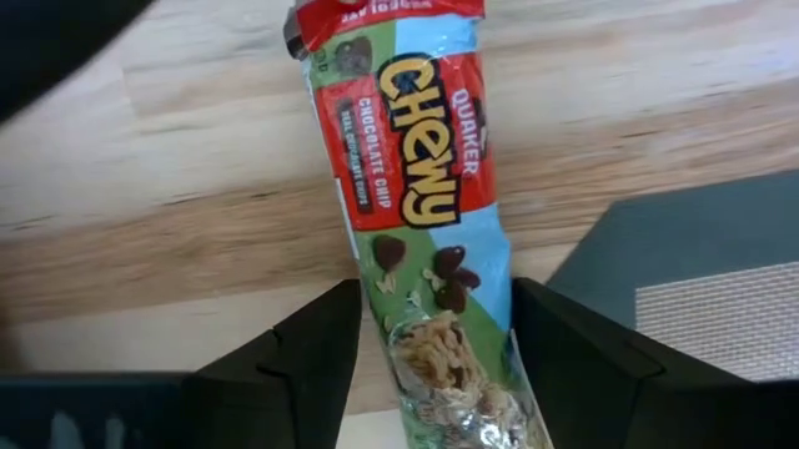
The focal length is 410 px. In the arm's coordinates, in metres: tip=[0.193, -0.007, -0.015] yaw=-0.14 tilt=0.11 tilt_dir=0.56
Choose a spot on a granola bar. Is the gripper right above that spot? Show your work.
Granola bar: at (430, 237)
Spot straight below the gripper: (439, 298)
Offset right in the image ~ -0.005 m
Offset up in the image ~ 0.022 m
Image right, in the arm's axes = (cos(yaw), sin(yaw)) = (cos(-0.14), sin(-0.14)) = (0.990, -0.140)
Image up, in the arm's axes = (-sin(yaw), cos(yaw)) = (0.140, 0.990)
Move = offset right * image right + offset up * image up = -0.005 * (0.990, -0.140) + 0.022 * (0.140, 0.990) = (-0.002, 0.022) m
Goal = tip + move = (0.193, -0.007) + (-0.002, 0.022) = (0.191, 0.015) m
Length of the move = sqrt((-0.002)**2 + 0.022**2) = 0.022 m
Lined up (within 0.02 m)? 0.022 >= 0.02, so no
